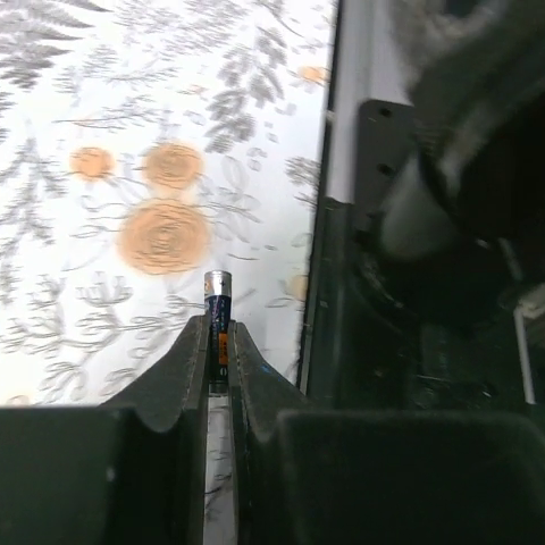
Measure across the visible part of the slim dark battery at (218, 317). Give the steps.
Actual size ≈ 4.3 cm
Edge pixels: (218, 270), (218, 392)
Apparent size = 392 − 270 = 122 px
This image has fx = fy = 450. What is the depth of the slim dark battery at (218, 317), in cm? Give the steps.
Distance = focal length × actual size ÷ apparent size = 450 × 4.3 ÷ 122 = 15.9 cm
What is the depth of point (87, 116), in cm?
23.0
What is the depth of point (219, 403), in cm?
16.4
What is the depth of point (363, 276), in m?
0.185
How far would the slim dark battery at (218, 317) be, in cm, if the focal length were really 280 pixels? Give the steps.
Distance = focal length × actual size ÷ apparent size = 280 × 4.3 ÷ 122 = 9.9 cm
